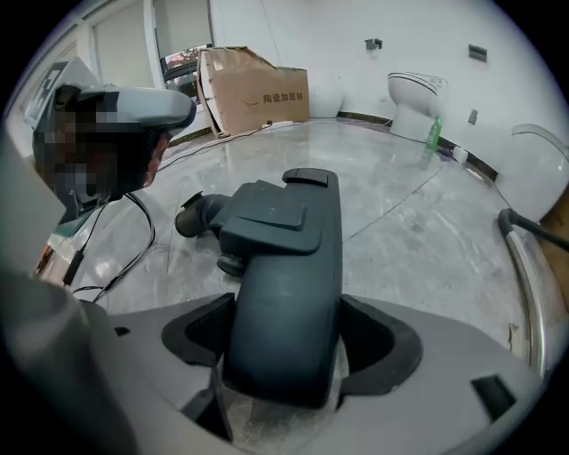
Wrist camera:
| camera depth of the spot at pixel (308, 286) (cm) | 7 |
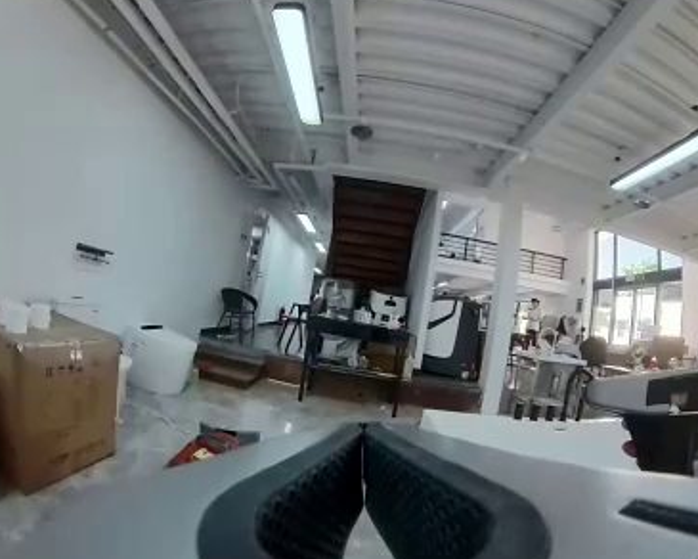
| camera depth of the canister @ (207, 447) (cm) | 84 |
